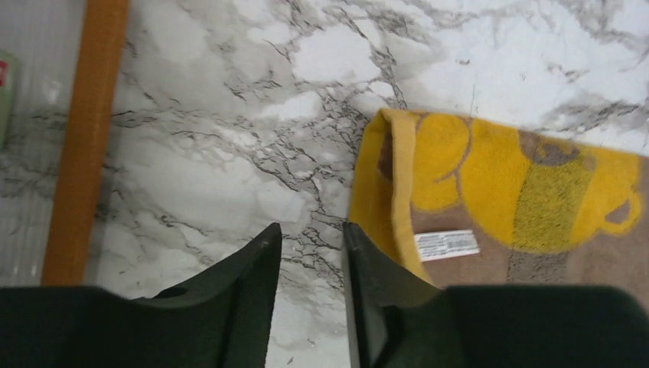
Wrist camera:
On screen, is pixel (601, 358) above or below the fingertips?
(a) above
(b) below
(b) below
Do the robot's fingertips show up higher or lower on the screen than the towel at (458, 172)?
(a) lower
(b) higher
(a) lower
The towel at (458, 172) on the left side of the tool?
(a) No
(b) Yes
(a) No
